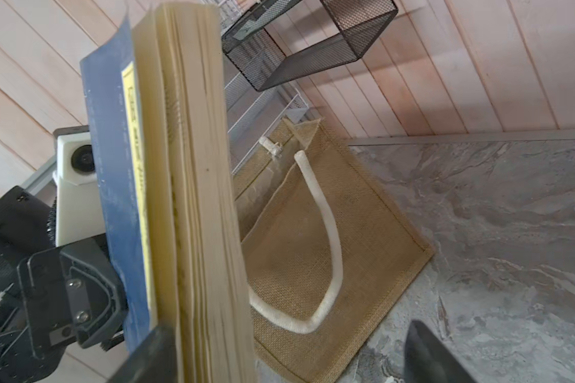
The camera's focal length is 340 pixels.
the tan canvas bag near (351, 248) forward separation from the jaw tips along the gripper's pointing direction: 286 millimeters
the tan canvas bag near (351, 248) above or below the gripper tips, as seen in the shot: above
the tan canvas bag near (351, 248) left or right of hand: right
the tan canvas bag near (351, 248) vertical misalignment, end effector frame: down by 225 millimeters
